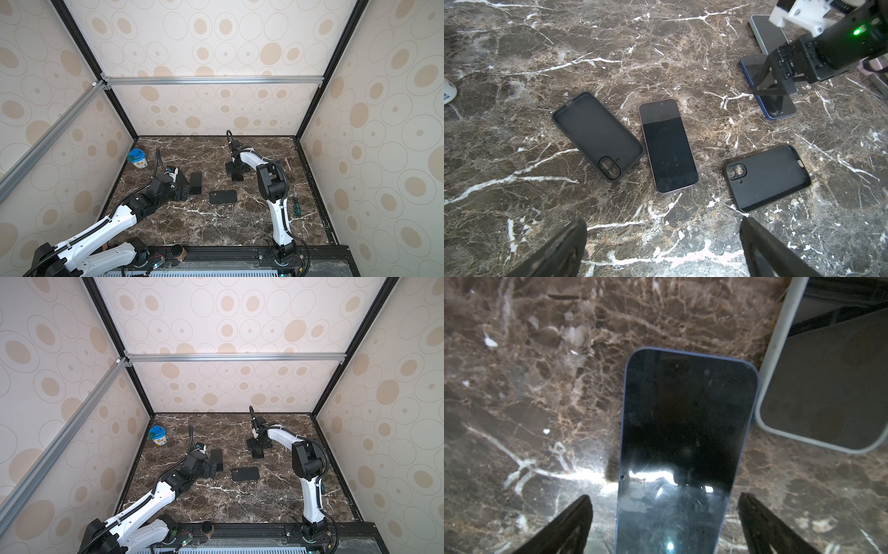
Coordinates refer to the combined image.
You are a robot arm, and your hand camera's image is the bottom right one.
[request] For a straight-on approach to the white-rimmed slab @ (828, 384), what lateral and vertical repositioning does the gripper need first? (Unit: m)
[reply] 0.087 to the right; 0.064 up
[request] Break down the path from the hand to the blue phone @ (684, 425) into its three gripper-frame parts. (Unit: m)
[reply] 0.012 to the right; 0.042 up; 0.015 forward
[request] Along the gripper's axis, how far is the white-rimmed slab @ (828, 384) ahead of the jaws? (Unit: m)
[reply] 0.017
